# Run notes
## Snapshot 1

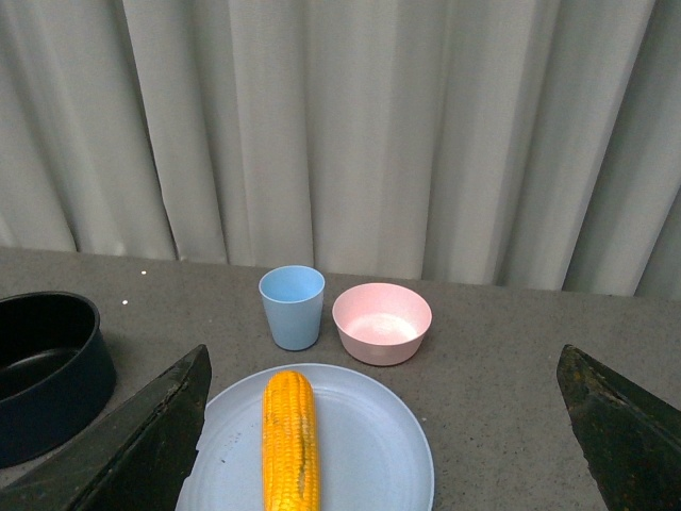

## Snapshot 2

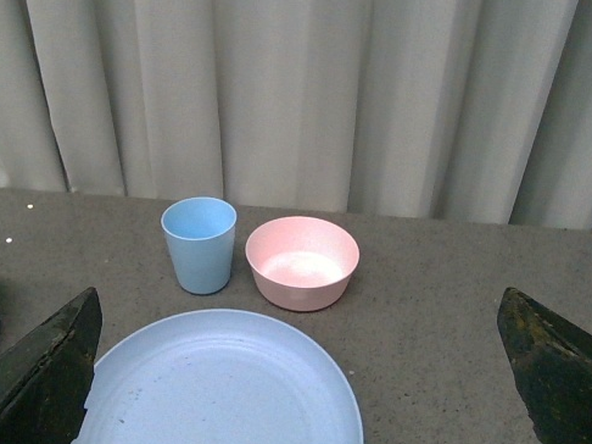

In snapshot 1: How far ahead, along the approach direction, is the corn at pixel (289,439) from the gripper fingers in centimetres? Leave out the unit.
15.3
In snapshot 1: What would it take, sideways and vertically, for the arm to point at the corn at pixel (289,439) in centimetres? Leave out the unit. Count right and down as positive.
-5.1, 23.4
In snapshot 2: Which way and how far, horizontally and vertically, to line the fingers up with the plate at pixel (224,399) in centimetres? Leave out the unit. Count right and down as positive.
-3.0, 27.8
